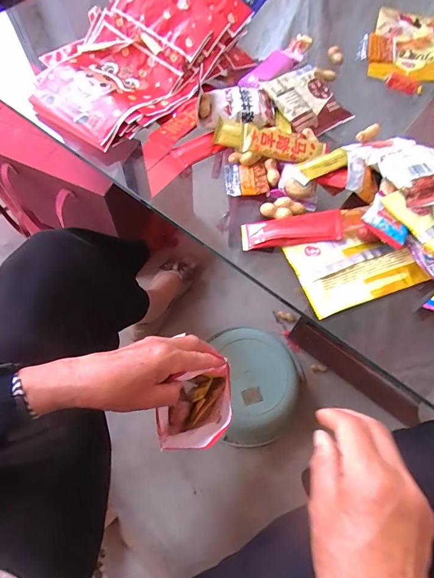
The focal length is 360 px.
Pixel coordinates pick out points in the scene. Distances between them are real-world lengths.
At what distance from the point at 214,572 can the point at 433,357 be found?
0.503m

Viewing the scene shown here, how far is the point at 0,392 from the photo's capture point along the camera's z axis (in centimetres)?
30.3

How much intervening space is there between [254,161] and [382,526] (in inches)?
14.35

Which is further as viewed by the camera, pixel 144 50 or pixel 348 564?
pixel 144 50

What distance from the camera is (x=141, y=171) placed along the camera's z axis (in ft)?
1.723

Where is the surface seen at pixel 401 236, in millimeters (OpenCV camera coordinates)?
(189, -54, 373)

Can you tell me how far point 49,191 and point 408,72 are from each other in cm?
59.1

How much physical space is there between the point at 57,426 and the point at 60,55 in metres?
0.533

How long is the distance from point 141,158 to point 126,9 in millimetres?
214

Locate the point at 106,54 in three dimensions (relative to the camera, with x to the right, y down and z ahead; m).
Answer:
(-0.158, -0.333, 0.507)

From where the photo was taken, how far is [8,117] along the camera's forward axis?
0.591 m

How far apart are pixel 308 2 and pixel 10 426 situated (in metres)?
1.025

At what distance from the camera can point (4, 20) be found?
1270 millimetres

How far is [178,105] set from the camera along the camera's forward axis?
0.475 meters

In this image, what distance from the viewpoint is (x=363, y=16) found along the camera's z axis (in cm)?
80.1

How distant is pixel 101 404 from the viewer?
321mm

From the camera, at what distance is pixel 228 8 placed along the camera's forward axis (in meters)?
0.477

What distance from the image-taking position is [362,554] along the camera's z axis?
20.7cm

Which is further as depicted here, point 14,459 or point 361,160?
point 361,160

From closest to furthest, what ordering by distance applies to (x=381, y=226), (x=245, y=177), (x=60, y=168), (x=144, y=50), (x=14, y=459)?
(x=14, y=459) < (x=381, y=226) < (x=245, y=177) < (x=144, y=50) < (x=60, y=168)

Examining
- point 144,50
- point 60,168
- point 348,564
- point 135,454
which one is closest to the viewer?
point 348,564

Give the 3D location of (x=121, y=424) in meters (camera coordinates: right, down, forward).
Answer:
(-0.187, 0.266, 0.707)

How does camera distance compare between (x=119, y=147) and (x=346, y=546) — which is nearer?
(x=346, y=546)
